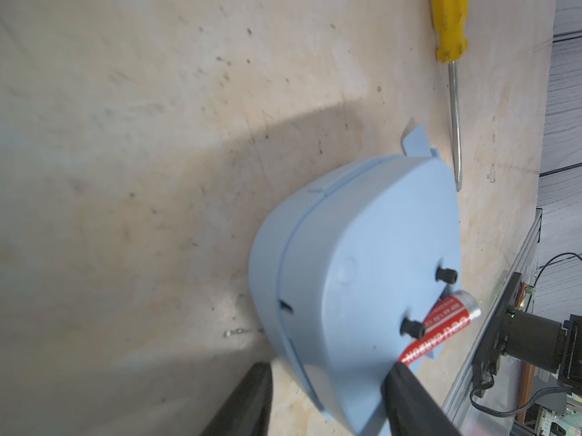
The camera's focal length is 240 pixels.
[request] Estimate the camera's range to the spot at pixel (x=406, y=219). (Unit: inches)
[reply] 2.8 in.
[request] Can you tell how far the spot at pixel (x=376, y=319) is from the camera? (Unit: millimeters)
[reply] 68 mm.
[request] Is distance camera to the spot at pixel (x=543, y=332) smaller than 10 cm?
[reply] No.
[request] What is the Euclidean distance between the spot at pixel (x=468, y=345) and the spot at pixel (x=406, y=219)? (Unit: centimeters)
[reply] 27.2 cm.
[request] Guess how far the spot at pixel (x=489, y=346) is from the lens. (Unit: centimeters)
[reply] 26.6 cm.
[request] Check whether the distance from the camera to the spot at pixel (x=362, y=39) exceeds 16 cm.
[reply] No.
